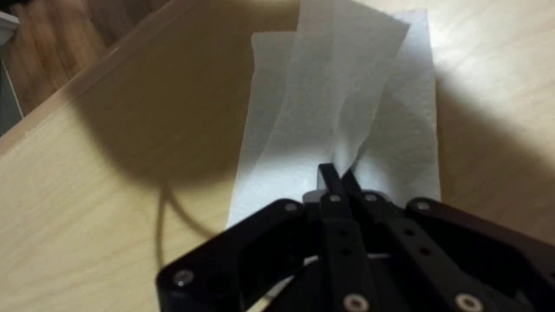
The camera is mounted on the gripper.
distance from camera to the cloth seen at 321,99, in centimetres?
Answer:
17.4 centimetres
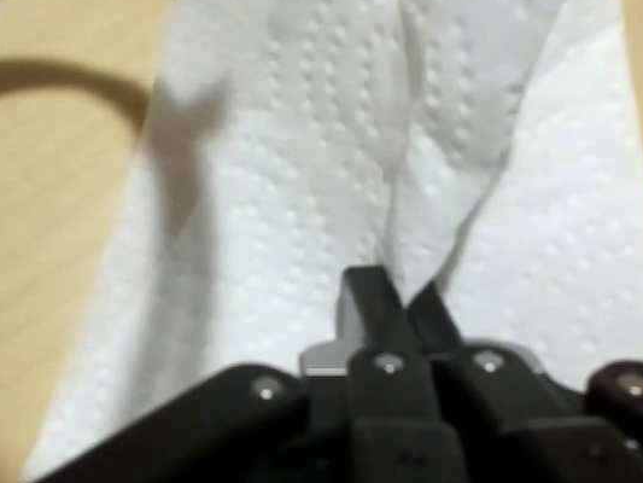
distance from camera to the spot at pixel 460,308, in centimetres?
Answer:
16.9 centimetres
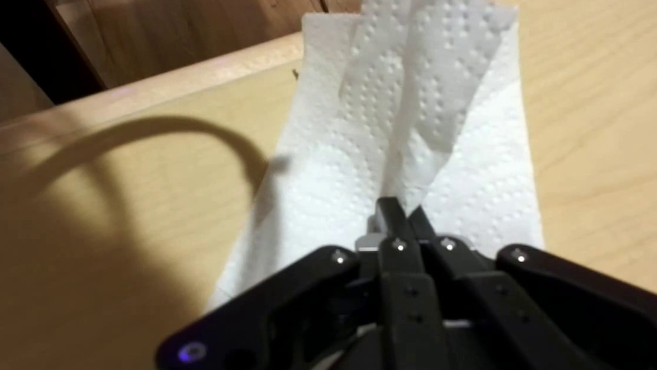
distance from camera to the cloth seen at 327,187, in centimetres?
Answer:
17.5 centimetres
